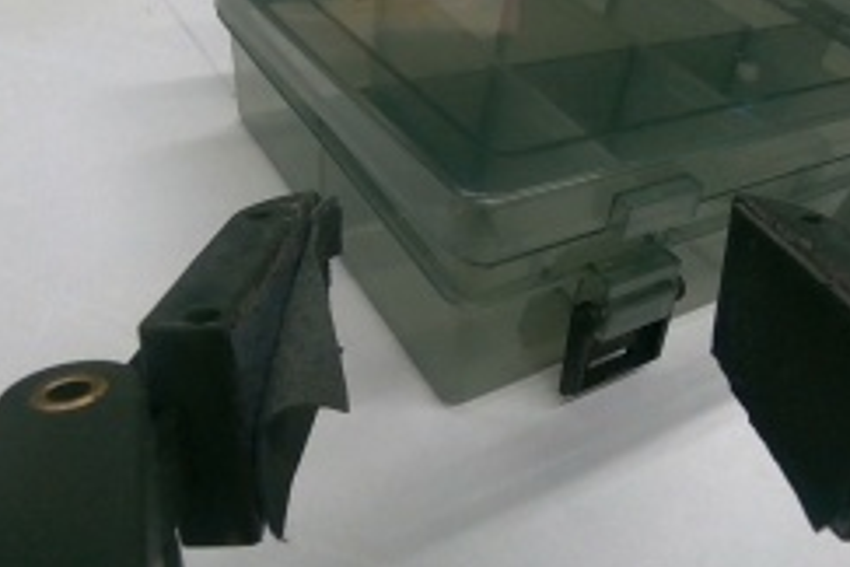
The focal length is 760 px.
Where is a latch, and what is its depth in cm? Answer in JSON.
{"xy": [631, 285], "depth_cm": 15.4}
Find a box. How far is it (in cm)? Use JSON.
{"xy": [533, 96], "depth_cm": 18.3}
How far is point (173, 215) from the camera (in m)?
0.194
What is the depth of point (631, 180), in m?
0.143
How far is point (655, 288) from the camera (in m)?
0.159
